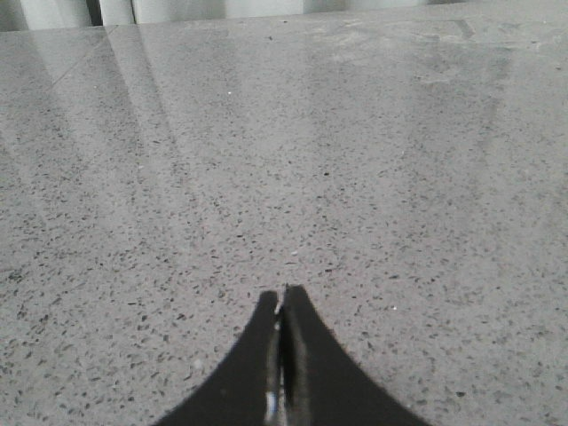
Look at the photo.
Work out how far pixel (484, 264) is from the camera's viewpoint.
Pixel (484, 264) sits about 0.196 meters away.
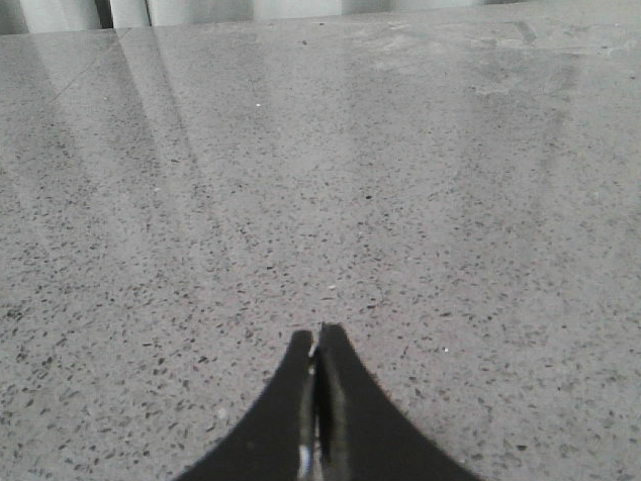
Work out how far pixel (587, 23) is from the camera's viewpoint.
Pixel (587, 23) sits about 0.508 meters away.
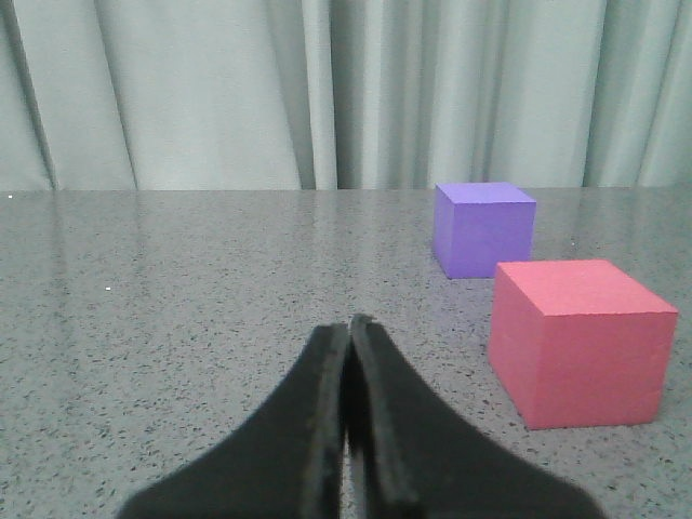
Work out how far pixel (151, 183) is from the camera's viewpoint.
Pixel (151, 183) sits about 0.650 meters away.
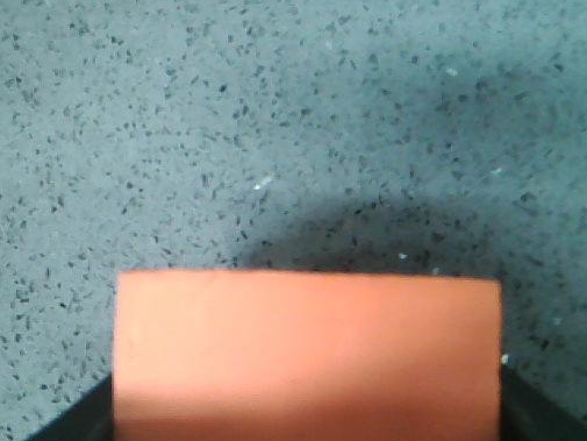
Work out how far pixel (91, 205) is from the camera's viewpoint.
Pixel (91, 205) sits about 0.176 meters away.
